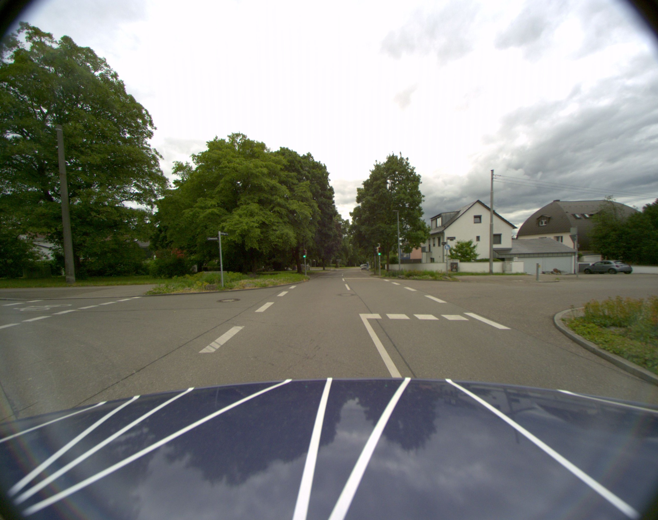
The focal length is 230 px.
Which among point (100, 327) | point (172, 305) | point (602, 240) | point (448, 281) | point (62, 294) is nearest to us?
point (100, 327)

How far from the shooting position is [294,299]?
966cm

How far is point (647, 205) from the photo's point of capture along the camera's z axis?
27.3 metres

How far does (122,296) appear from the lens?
10.8 m

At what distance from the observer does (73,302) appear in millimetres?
9452

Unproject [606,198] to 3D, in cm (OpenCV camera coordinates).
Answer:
(3609, -841, 3024)

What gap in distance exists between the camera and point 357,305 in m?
8.61

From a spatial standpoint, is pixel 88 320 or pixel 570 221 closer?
pixel 88 320

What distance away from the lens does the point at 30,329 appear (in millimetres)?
6072

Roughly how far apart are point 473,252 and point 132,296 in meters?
27.7

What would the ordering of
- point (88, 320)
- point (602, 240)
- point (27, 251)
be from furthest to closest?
point (602, 240) → point (27, 251) → point (88, 320)

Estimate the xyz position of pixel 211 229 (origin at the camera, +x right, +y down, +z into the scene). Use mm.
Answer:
(-9682, -2651, 18800)

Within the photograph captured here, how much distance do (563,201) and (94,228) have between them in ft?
193

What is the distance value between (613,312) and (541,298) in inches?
243

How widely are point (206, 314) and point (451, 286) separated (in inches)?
509

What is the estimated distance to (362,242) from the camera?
42991 millimetres

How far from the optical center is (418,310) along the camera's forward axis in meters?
7.61

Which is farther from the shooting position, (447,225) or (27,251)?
(447,225)

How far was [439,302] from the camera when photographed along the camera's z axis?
8.89 meters

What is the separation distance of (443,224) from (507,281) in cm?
1770

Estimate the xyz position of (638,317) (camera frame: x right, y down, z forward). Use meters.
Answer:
(5.49, 0.97, 4.12)

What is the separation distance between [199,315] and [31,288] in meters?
13.6
